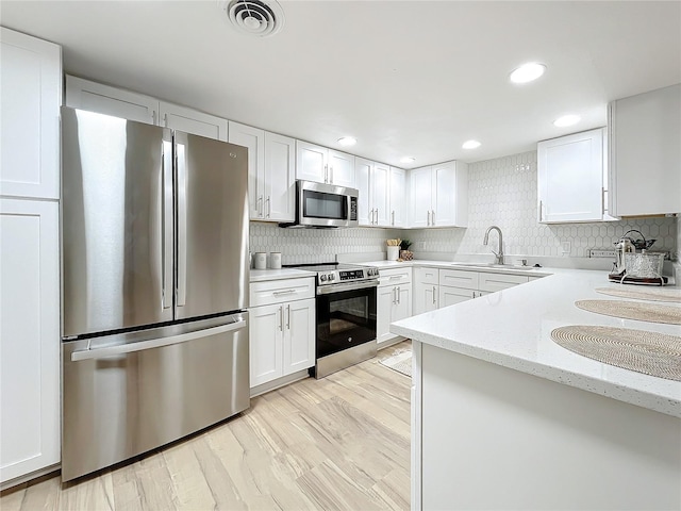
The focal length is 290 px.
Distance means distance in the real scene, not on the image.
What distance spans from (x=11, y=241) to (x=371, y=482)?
210 centimetres

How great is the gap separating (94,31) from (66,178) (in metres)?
0.72

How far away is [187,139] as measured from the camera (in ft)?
5.76

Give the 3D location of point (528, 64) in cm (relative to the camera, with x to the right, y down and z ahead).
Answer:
(106, -108, 163)

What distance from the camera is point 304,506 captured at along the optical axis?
4.39ft

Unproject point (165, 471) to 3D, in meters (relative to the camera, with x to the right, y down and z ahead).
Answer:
(-0.93, 1.15, 1.54)

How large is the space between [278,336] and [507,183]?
3110mm

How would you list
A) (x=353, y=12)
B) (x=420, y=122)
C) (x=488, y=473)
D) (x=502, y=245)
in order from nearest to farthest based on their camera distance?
(x=488, y=473), (x=353, y=12), (x=420, y=122), (x=502, y=245)

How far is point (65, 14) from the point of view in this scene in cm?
129

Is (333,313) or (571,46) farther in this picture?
(333,313)

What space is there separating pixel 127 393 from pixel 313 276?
1463mm

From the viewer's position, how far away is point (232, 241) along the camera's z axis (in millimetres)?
1948

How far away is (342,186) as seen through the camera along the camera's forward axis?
10.1 ft

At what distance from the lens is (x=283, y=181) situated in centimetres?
272

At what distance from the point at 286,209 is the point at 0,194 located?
1769mm

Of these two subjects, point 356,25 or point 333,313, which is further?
point 333,313

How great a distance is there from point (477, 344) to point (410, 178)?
3.58 metres

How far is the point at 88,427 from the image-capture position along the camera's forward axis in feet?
4.84

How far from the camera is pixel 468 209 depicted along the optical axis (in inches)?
148

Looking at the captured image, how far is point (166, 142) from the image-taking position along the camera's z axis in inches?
65.8

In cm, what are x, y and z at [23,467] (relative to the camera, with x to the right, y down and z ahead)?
(-152, 102, 139)

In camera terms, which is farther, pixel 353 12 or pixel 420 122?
pixel 420 122

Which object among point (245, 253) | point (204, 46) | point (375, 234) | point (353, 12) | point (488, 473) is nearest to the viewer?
point (488, 473)
